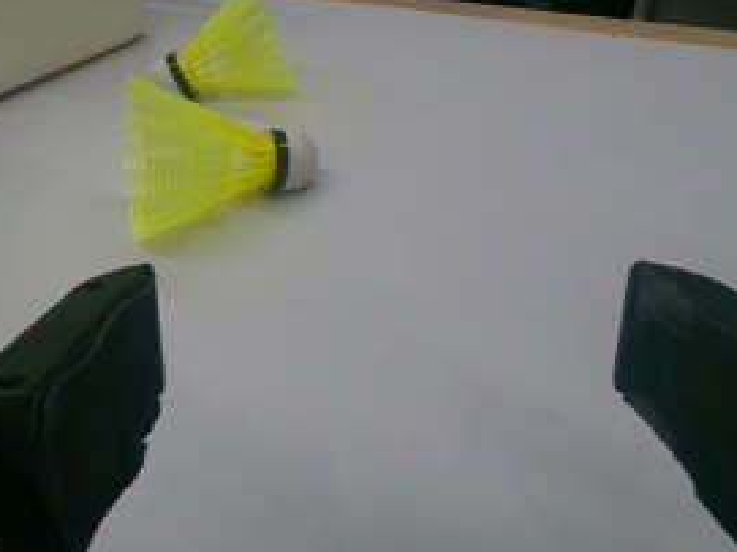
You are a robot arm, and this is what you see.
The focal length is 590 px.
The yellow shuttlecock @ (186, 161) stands 51 millimetres high.
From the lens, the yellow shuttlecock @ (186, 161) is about 228 millimetres away.
